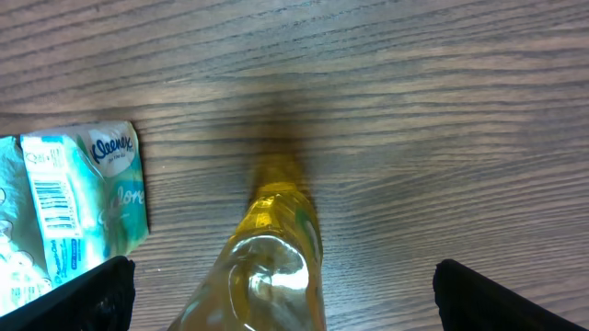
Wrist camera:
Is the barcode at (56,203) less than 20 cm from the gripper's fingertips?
yes
